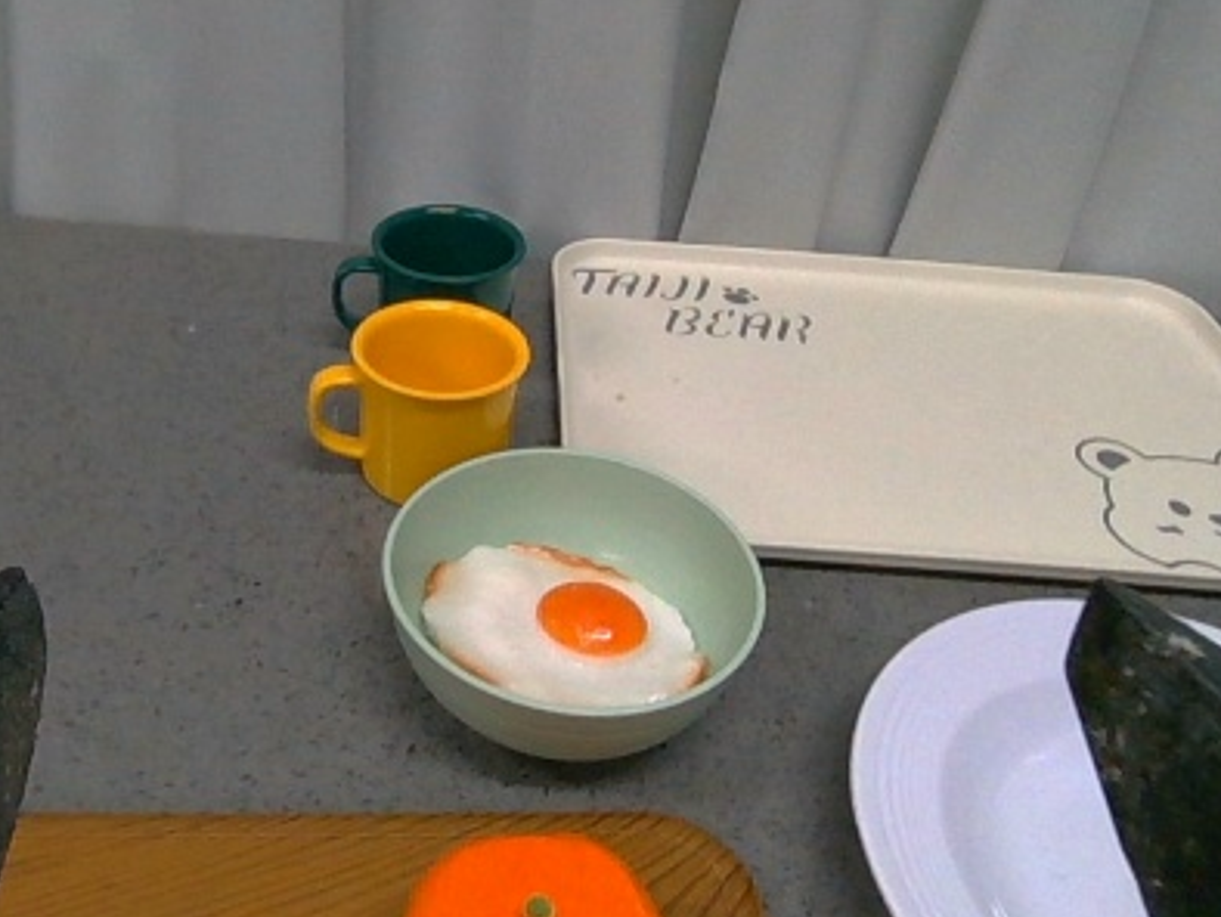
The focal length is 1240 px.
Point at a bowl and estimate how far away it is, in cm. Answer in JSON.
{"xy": [605, 509], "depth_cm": 49.0}
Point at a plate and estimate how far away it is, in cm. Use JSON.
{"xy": [983, 822], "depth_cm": 40.8}
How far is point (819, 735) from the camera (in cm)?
45.4
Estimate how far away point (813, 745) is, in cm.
45.0
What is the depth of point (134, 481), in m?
0.56
